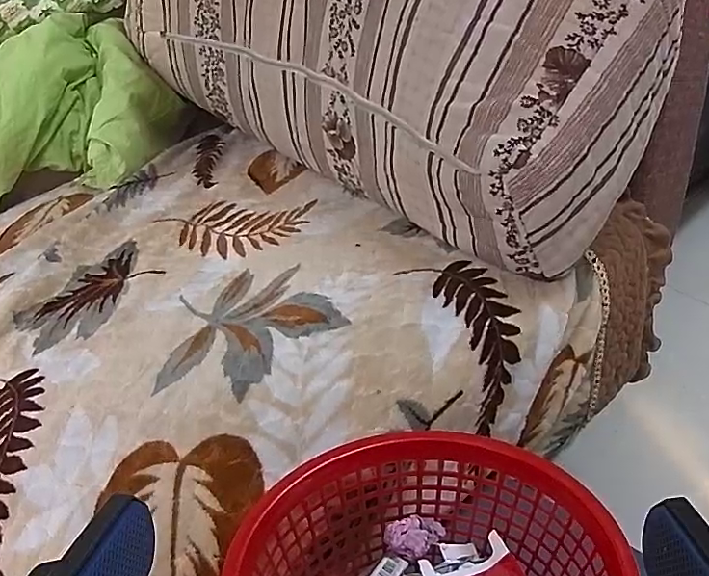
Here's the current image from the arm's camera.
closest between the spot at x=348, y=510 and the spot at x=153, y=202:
The spot at x=348, y=510
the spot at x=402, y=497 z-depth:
35.6 centimeters
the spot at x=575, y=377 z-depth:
53.1 centimeters
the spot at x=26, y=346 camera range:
45.4 centimeters
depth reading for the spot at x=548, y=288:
50.4 centimeters
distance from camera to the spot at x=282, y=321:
46.2 centimeters
